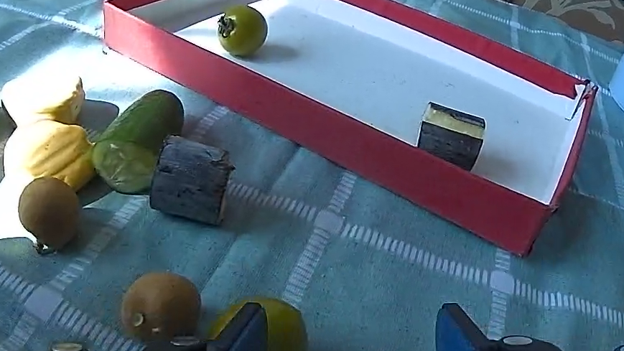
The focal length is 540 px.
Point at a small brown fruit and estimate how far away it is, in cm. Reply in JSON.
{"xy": [164, 303], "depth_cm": 17.9}
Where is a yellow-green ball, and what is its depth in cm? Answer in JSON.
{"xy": [287, 342], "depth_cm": 15.4}
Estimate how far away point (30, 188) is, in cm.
20.4
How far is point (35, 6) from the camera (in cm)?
37.8
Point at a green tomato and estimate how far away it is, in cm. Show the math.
Position in the image: (243, 31)
Endpoints: (217, 31), (267, 31)
Apparent size = 267 - 217 = 50 px
Actual size: about 3.4 cm
Distance = focal length * actual size / apparent size = 540 * 3.4 / 50 = 36.7 cm
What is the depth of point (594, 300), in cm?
26.0
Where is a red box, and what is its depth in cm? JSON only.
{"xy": [168, 40], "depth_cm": 31.0}
